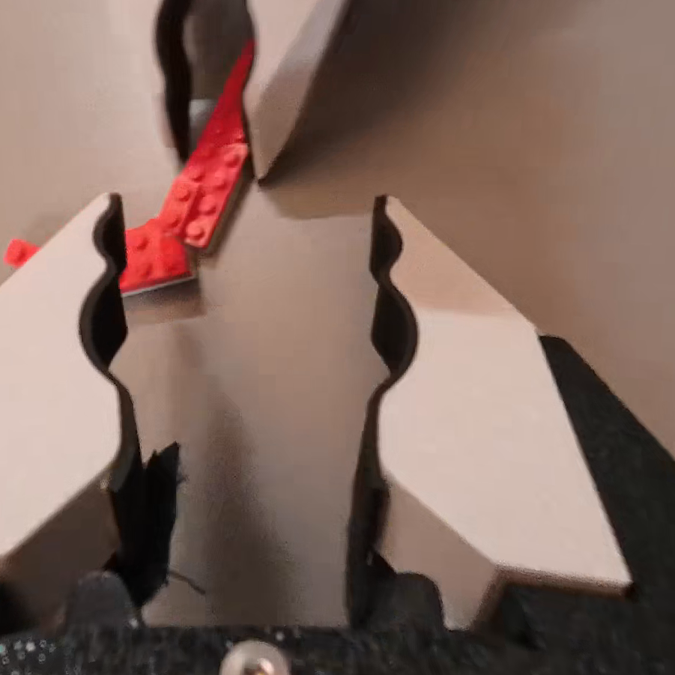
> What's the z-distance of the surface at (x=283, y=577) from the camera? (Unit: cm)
15.2 cm
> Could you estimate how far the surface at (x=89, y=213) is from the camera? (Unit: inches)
4.4 in
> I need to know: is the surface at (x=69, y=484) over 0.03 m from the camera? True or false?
True
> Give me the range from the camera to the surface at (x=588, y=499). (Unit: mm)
77 mm
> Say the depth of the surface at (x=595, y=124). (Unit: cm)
16.8 cm
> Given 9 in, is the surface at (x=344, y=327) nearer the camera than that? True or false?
True
